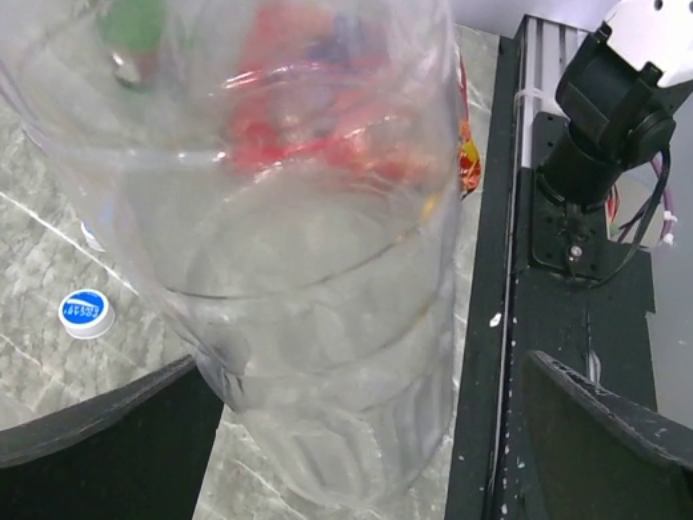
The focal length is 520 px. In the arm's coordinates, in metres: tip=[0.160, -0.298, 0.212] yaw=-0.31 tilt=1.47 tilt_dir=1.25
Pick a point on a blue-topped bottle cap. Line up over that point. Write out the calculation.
Blue-topped bottle cap: at (84, 312)
Spot straight below the gripper: (327, 508)
Gap right in the picture ≈ -0.167 m
Gap up in the picture ≈ 0.106 m
Picture right, in the arm's axes = (cos(yaw), sin(yaw)) = (cos(-0.31), sin(-0.31)) = (0.952, -0.305)
Picture up, in the arm's axes = (-sin(yaw), cos(yaw)) = (0.305, 0.952)
Move = gap right × picture right + gap up × picture up = -0.167 × (0.952, -0.305) + 0.106 × (0.305, 0.952) = (-0.127, 0.152) m
Target = tip + move = (0.160, -0.298) + (-0.127, 0.152) = (0.033, -0.146) m
Distance to move = √((-0.127)² + 0.152²) = 0.198 m
Lined up already (within 0.02 m)? 0.198 ≥ 0.02, so no
